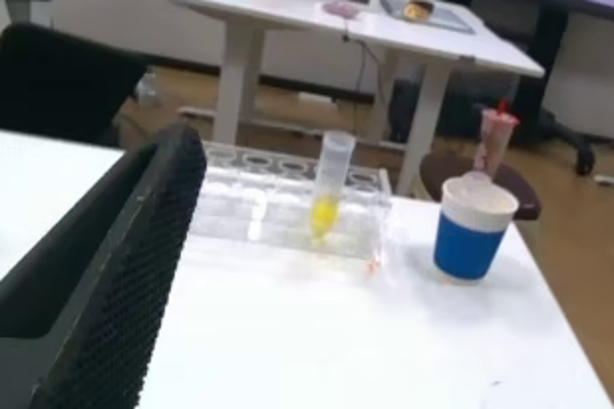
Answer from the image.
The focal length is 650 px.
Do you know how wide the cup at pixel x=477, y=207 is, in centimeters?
6.5 centimeters.
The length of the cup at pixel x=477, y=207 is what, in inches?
4.3 inches.
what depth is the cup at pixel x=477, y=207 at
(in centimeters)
63.2 centimeters.
